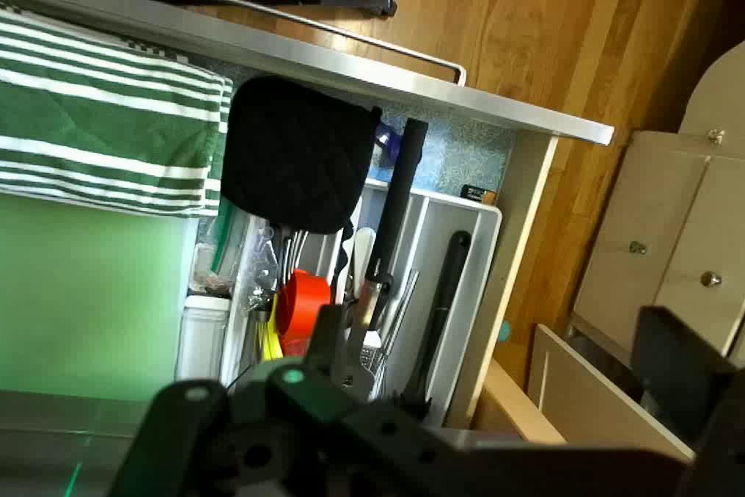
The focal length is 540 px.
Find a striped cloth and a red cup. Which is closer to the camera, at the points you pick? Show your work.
Striped cloth: pixel (67, 117), depth ~ 55.0 cm
Red cup: pixel (306, 300), depth ~ 69.2 cm
Depths: 55.0 < 69.2
Closer to the camera: striped cloth
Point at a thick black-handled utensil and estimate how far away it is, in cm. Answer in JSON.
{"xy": [399, 194], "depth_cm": 72.2}
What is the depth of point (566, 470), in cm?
9.0
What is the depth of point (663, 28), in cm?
123.0
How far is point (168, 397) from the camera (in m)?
0.11
